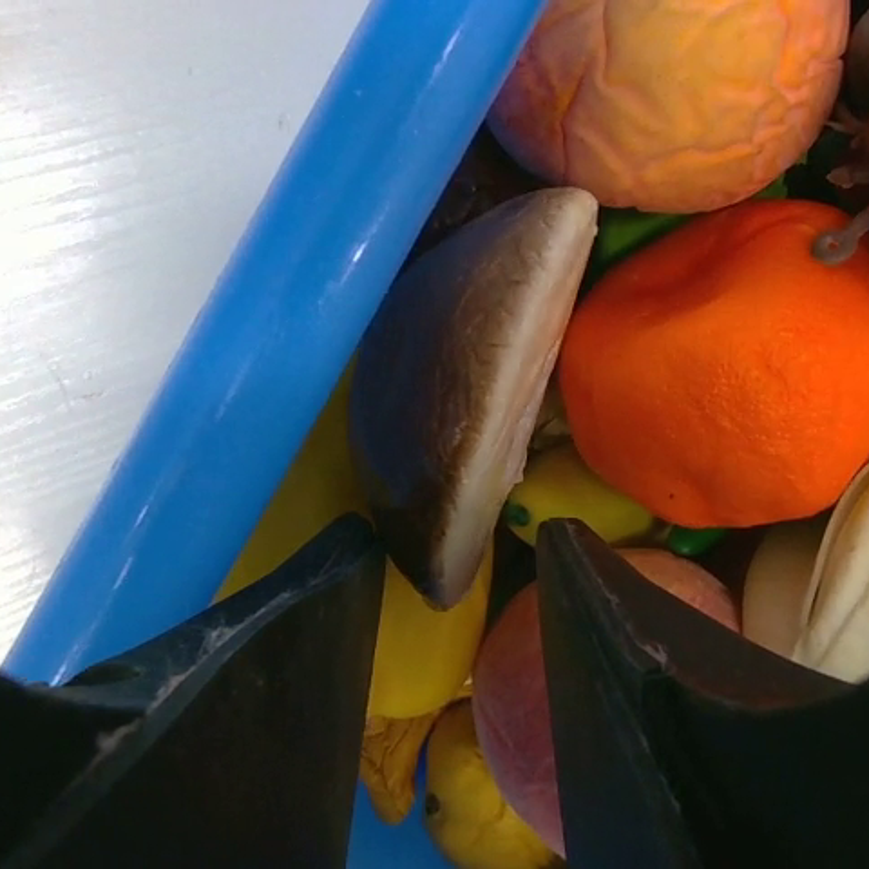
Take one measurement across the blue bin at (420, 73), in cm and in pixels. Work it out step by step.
Physical size ≈ 1.8 cm
Edge pixels: (209, 300), (339, 372)
Size in the image = √((339 − 209)² + (372 − 300)²) = 149 px
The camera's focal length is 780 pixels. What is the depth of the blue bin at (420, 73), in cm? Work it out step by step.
Depth = focal length × physical size ÷ size in the image = 780 × 1.8 ÷ 149 = 9.4 cm
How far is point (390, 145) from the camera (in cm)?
9.5
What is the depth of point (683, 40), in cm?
12.9
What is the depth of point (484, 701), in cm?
17.5
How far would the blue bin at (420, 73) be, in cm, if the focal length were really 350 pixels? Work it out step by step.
Depth = focal length × physical size ÷ size in the image = 350 × 1.8 ÷ 149 = 4.2 cm
